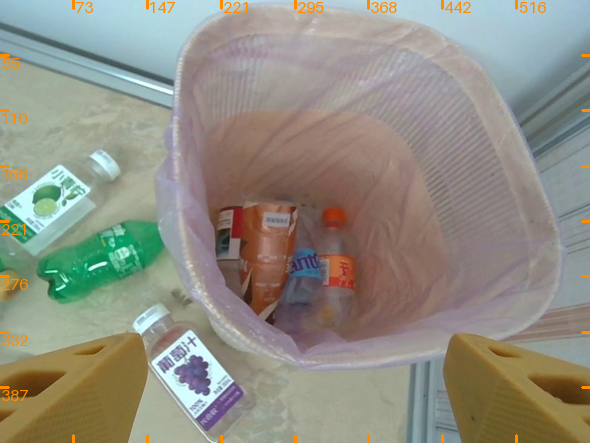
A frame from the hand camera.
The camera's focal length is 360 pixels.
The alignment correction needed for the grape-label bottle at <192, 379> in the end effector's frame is 111 millimeters to the left and 254 millimeters down.
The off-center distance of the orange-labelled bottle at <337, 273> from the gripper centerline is 51 millimeters to the right.
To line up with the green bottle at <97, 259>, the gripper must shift left.
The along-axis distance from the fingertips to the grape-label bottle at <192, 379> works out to 199 millimeters.
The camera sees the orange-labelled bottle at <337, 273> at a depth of 446 millimeters.
